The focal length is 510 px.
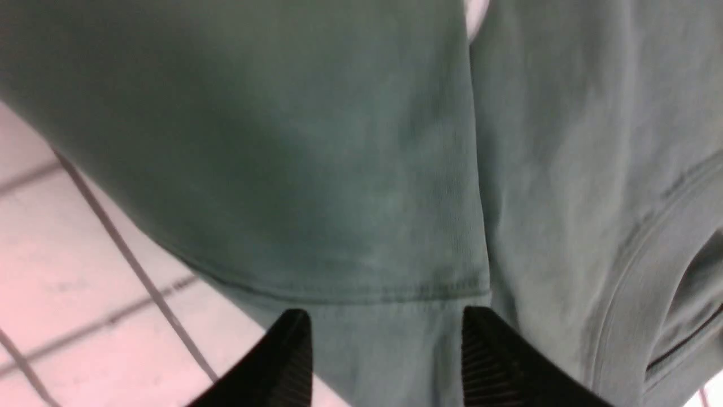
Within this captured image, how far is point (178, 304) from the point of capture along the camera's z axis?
186mm

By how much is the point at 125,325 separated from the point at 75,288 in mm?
21

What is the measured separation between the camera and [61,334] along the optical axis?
6.93 inches

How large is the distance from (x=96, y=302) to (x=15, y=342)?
0.093ft

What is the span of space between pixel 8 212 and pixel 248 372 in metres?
0.127

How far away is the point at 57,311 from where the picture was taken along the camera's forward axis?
17.4 centimetres

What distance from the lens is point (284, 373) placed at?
0.087m

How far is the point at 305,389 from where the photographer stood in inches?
4.09

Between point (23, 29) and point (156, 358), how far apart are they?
115 millimetres

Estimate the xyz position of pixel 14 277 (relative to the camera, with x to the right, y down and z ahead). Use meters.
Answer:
(-0.117, 0.021, 0.169)

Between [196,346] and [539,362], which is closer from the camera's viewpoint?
[539,362]

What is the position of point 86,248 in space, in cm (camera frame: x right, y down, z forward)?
(-9.6, 1.2, 17.3)

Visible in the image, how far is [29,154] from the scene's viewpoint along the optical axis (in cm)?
16.3

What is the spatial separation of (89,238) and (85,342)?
1.46 inches

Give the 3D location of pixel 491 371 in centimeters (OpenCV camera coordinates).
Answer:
(2.2, 2.9, 9.5)

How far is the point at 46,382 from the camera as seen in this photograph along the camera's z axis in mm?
177

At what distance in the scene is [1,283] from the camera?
0.168m

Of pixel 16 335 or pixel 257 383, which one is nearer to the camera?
pixel 257 383

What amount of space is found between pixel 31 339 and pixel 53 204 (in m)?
0.047

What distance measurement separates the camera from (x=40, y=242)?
0.555ft

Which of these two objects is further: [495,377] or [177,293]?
[177,293]
